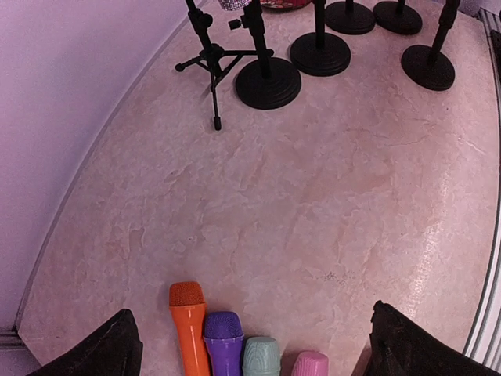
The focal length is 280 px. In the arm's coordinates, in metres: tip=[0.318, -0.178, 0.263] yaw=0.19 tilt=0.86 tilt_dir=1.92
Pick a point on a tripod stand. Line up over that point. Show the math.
Tripod stand: pixel (213, 52)
Going straight down, the gripper lands at: (292, 303)
Offset right in the image ≈ -0.089 m
Offset up in the image ≈ 0.366 m
Image right, in the arm's axes = (cos(yaw), sin(yaw)) = (cos(0.19), sin(0.19)) = (0.982, 0.189)
Image up, in the arm's axes = (-sin(yaw), cos(yaw)) = (-0.189, 0.982)
Move = offset right × image right + offset up × image up = -0.089 × (0.982, 0.189) + 0.366 × (-0.189, 0.982) = (-0.157, 0.343) m
New position = tip + move = (0.318, -0.178) + (-0.157, 0.343) = (0.161, 0.165) m
Distance to move = √((-0.157)² + 0.343²) = 0.377 m
Lined up already (within 0.02 m)? 0.377 ≥ 0.02, so no
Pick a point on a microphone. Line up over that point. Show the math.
Microphone: pixel (223, 334)
Going straight down, the gripper lands at: (292, 303)
Offset right in the image ≈ -0.076 m
Offset up in the image ≈ -0.034 m
Image right, in the arm's axes = (cos(yaw), sin(yaw)) = (cos(0.19), sin(0.19)) = (0.982, 0.189)
Image up, in the arm's axes = (-sin(yaw), cos(yaw)) = (-0.189, 0.982)
Move = offset right × image right + offset up × image up = -0.076 × (0.982, 0.189) + (-0.034) × (-0.189, 0.982) = (-0.068, -0.048) m
New position = tip + move = (0.318, -0.178) + (-0.068, -0.048) = (0.250, -0.226) m
Distance to move = √((-0.068)² + (-0.048)²) = 0.083 m
Lined up already (within 0.02 m)? 0.083 ≥ 0.02, so no
